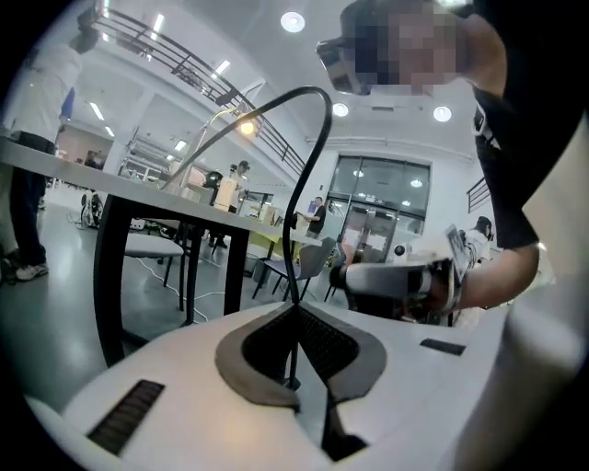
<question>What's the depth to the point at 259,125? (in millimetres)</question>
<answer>3290 millimetres</answer>
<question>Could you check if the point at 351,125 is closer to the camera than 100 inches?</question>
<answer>nope</answer>
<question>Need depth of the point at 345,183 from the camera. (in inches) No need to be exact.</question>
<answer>191 inches</answer>
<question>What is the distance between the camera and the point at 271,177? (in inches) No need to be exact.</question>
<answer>179 inches</answer>
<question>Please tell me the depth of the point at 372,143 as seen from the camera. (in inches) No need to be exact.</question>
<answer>160 inches</answer>
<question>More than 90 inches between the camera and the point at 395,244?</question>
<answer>yep</answer>
